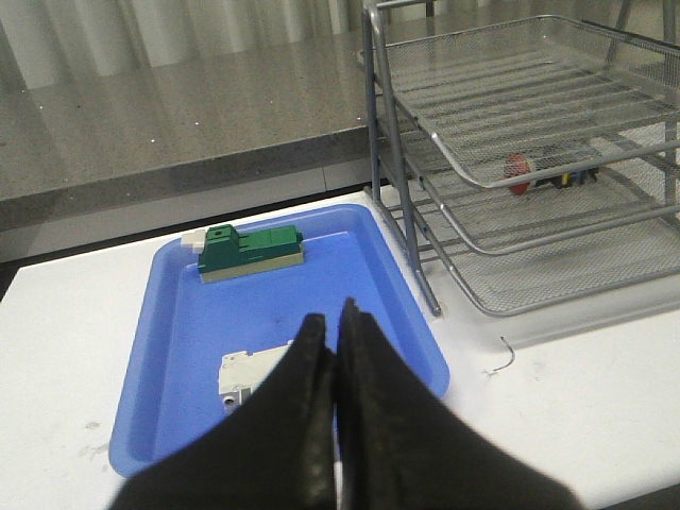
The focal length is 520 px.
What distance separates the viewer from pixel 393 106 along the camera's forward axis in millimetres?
487

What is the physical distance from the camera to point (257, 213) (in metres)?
0.728

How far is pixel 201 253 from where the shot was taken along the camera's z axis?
0.577m

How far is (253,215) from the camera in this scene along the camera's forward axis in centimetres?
72.9

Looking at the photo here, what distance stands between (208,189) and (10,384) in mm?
312

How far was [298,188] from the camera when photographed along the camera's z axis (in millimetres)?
722

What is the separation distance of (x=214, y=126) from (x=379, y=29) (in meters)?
0.377

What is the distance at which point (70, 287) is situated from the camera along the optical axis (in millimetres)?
627

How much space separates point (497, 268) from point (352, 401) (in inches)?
18.66

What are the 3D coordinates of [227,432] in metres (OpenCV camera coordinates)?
(-0.015, 0.027, 0.071)

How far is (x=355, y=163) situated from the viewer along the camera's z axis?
720 millimetres

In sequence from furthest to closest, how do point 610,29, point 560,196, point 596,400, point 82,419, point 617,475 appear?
point 560,196
point 610,29
point 82,419
point 596,400
point 617,475

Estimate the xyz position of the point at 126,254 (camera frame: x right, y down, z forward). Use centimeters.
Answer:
(-27.6, 3.0, 67.6)

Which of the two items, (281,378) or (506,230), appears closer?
(281,378)

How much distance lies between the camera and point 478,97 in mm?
545

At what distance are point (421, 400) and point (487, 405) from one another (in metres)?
0.358

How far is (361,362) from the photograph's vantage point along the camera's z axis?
9.2 cm

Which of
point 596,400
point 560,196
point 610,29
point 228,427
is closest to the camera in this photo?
point 228,427

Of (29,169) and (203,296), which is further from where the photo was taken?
(29,169)

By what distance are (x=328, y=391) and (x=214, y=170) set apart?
0.612 m

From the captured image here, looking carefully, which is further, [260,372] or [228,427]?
[260,372]

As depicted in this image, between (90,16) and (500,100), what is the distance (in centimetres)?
97.1

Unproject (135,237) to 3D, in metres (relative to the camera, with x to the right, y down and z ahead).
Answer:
(-0.277, 0.008, 0.707)
